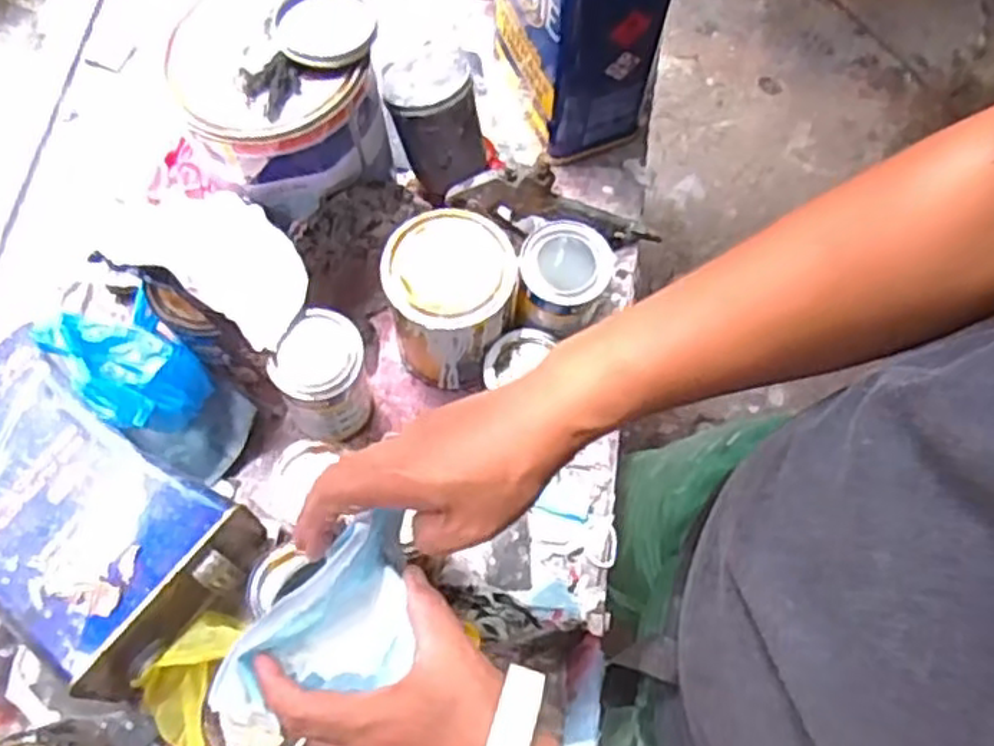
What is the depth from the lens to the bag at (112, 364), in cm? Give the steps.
Edges: (60, 312), (189, 426)
Physical span across the line of sight ≈ 13.5 cm
Span in the image = √((189 - 60)² + (426 - 312)²) = 172 px
Focal length ≈ 850 px
Depth = focal length · physical span / span in the image = 850 · 13.5 / 172 = 66.7 cm
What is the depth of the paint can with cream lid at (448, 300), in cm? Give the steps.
Edges: (448, 208), (448, 391)
Physical span across the line of sight ≈ 15.7 cm
Span in the image = 391 - 208 = 183 px
Depth = focal length · physical span / span in the image = 850 · 15.7 / 183 = 72.9 cm
